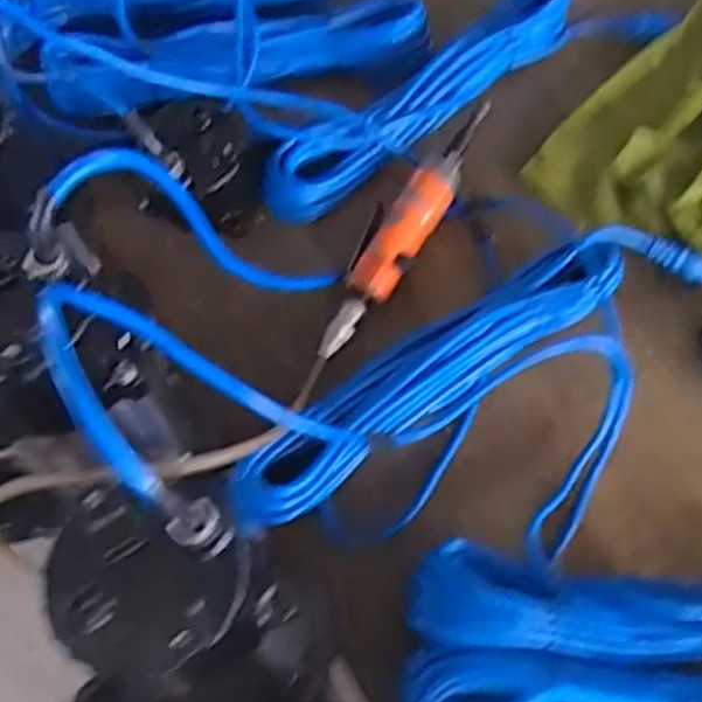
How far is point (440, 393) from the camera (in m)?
0.562
